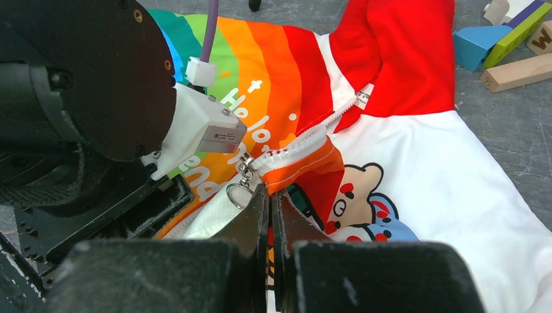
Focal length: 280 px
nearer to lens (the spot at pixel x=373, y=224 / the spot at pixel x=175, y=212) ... The spot at pixel x=175, y=212
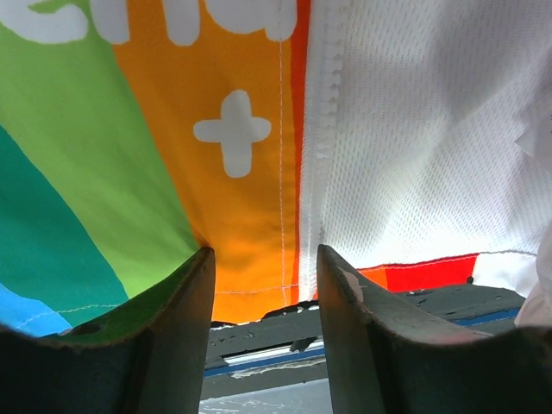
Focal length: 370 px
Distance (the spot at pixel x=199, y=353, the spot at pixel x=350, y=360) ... 0.049 m
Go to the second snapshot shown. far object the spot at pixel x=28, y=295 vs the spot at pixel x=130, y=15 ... The spot at pixel x=28, y=295
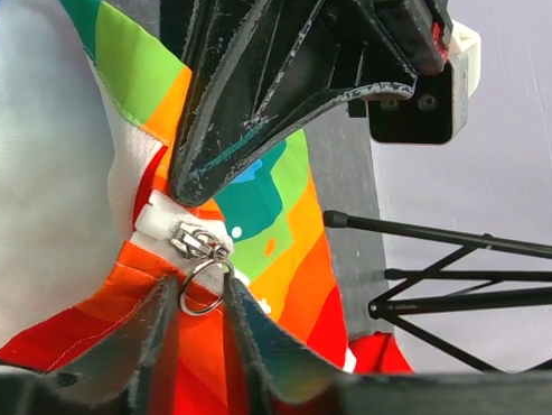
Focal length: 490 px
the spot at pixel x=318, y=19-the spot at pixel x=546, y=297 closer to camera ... The spot at pixel x=318, y=19
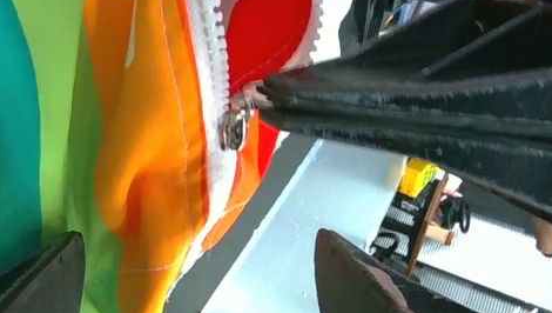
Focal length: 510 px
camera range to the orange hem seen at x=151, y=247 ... 0.136 m
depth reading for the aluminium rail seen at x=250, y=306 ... 0.344 m
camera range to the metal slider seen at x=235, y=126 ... 0.142 m
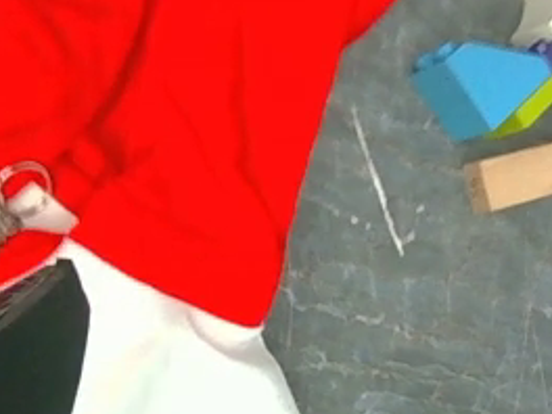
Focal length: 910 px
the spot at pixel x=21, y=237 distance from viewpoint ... 0.324 m
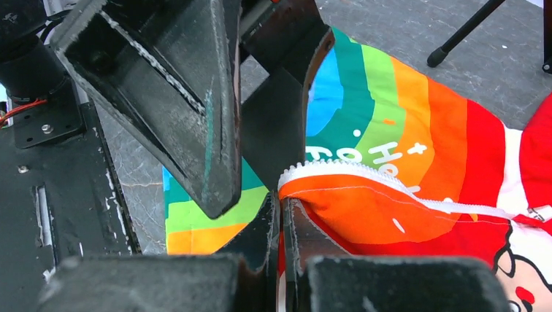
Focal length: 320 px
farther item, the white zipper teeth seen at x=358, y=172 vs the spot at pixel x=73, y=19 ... The white zipper teeth seen at x=358, y=172
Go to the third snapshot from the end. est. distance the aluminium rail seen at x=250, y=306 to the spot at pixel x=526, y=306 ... 4.293 m
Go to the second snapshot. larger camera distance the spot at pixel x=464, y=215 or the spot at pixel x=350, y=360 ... The spot at pixel x=464, y=215
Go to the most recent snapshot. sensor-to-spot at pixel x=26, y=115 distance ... 0.380 m
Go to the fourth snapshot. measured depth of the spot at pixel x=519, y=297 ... 4.051 m
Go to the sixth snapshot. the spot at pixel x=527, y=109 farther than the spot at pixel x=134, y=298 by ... 0.346 m
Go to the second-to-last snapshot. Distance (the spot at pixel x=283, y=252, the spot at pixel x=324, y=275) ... 0.040 m
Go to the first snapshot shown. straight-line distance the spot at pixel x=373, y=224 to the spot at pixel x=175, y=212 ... 0.155 m
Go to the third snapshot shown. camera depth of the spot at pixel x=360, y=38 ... 0.179 m
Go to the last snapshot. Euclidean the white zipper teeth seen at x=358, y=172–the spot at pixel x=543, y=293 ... 0.219 m
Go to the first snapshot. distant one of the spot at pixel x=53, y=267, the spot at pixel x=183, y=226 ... The spot at pixel x=183, y=226
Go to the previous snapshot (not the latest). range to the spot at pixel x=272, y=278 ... 0.346 m
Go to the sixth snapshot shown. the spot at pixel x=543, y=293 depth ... 0.236 m
